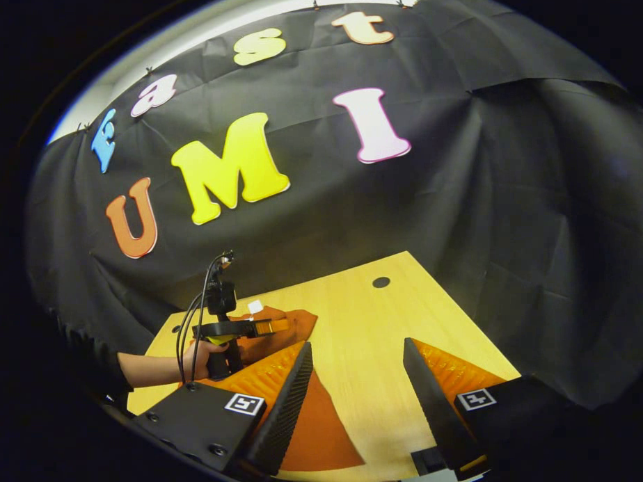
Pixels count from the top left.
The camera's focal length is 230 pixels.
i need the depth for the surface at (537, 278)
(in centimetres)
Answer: 48.2
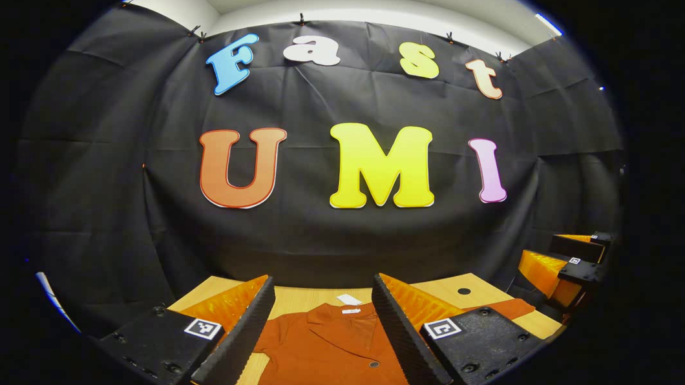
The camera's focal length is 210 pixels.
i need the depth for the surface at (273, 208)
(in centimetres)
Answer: 61.5
